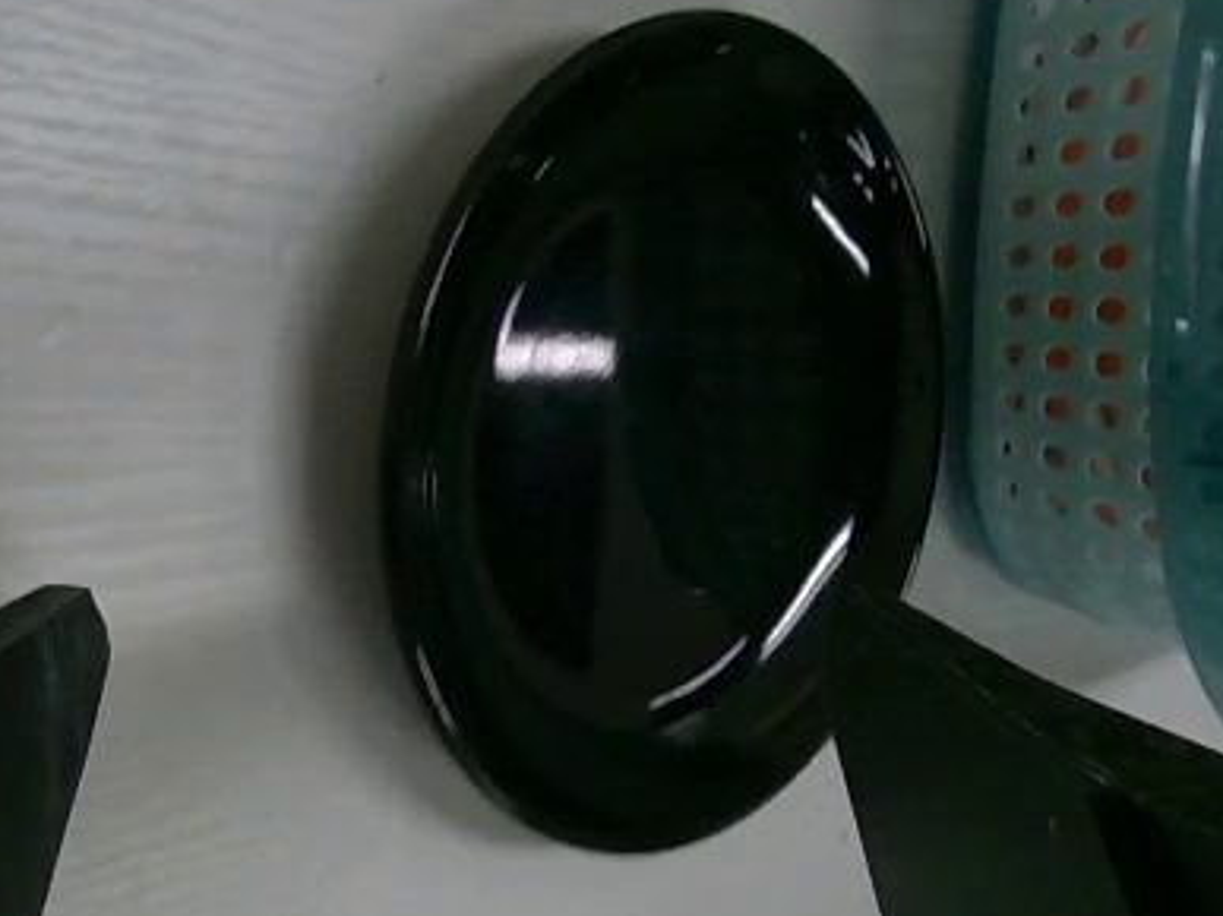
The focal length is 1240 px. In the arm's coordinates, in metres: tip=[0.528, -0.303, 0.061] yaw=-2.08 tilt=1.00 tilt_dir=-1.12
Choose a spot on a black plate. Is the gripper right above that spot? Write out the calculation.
Black plate: at (665, 396)
Going straight down, the gripper lands at: (277, 562)
Offset right in the picture ~ 0.074 m
Offset up in the picture ~ 0.021 m
Picture right, in the arm's axes = (cos(yaw), sin(yaw)) = (cos(-2.08), sin(-2.08)) = (-0.487, -0.873)
Picture up, in the arm's axes = (-sin(yaw), cos(yaw)) = (0.873, -0.487)
Move = offset right * picture right + offset up * picture up = 0.074 * (-0.487, -0.873) + 0.021 * (0.873, -0.487) = (-0.018, -0.075) m
Goal = tip + move = (0.528, -0.303) + (-0.018, -0.075) = (0.510, -0.378) m
Length of the move = sqrt((-0.018)**2 + (-0.075)**2) = 0.077 m
Lined up (within 0.02 m)? 0.077 >= 0.02, so no
